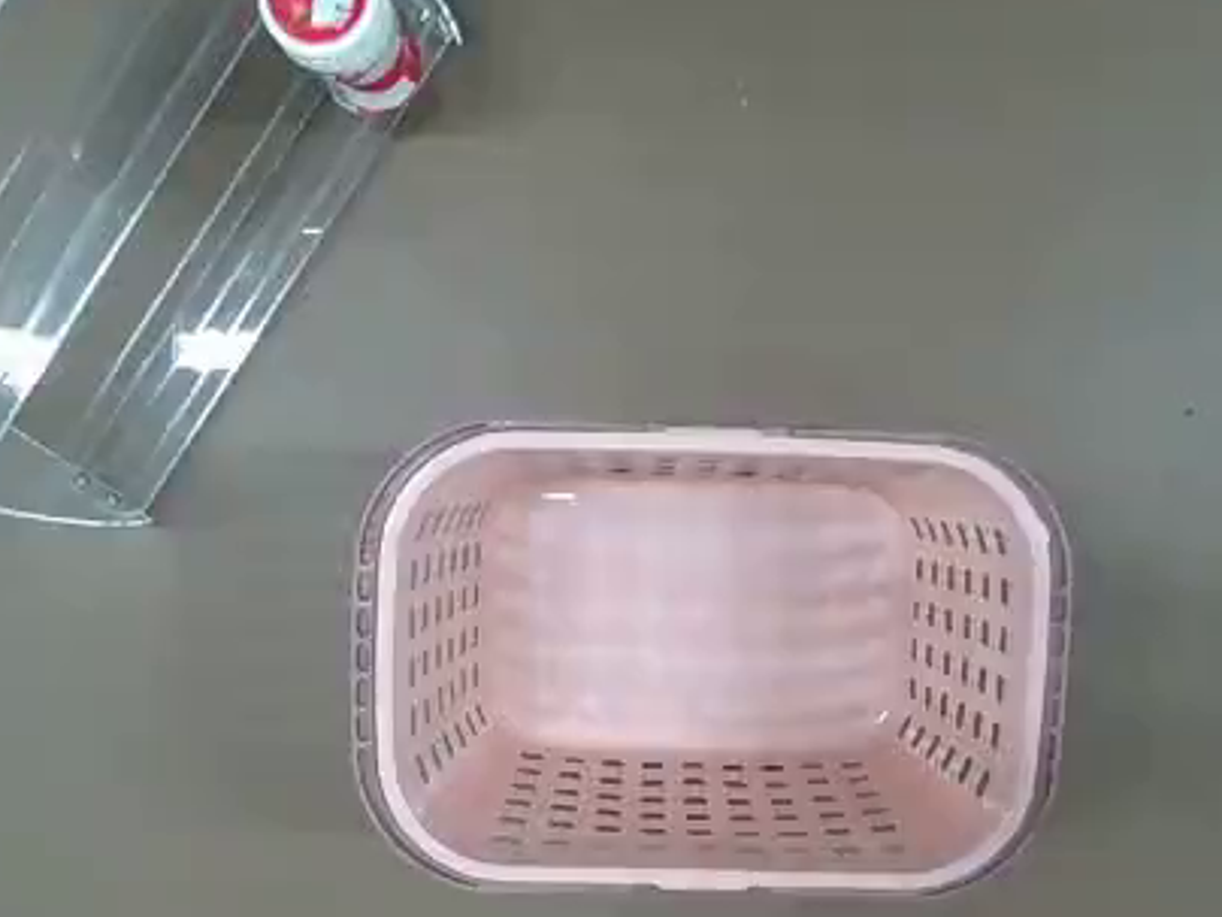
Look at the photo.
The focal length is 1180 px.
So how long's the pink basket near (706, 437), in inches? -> 11.9 in.
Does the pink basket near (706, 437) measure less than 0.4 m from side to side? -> Yes
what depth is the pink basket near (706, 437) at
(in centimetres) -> That's 49.1 cm.
